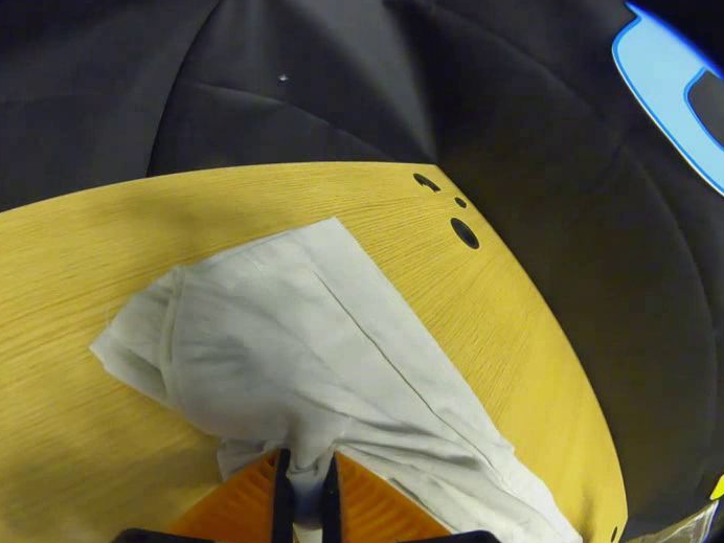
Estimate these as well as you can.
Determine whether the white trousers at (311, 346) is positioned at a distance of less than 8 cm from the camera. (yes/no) No
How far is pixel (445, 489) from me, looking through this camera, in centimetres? I'd say 16.2 cm.
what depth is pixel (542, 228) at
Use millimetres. Roughly 459 mm from the viewpoint.
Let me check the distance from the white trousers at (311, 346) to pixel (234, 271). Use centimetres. My estimate is 7.2 cm.
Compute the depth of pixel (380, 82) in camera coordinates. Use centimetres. It's roughly 44.8 cm from the lens.
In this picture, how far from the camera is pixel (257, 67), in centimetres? It's roughly 42.1 cm from the lens.
